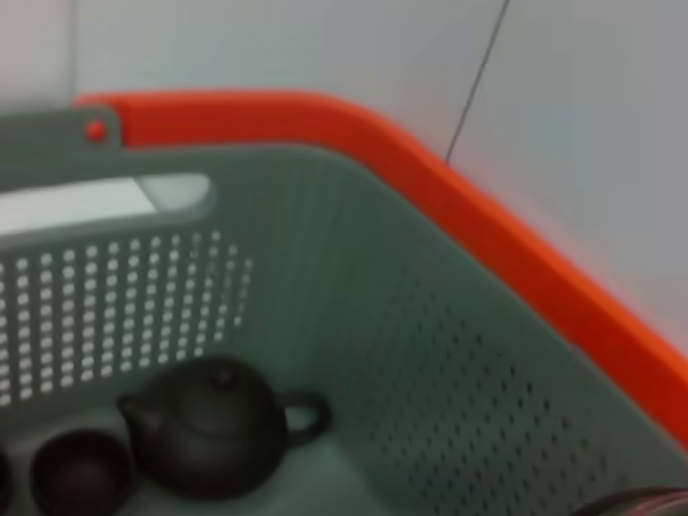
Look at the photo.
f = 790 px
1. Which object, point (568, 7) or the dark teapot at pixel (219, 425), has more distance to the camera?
The dark teapot at pixel (219, 425)
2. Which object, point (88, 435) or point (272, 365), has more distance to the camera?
Point (272, 365)
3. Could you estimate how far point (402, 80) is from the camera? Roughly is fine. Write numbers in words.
Thirty-seven centimetres
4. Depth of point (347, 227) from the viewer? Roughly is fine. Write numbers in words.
Thirty-nine centimetres
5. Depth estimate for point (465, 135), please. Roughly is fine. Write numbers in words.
Thirty-four centimetres
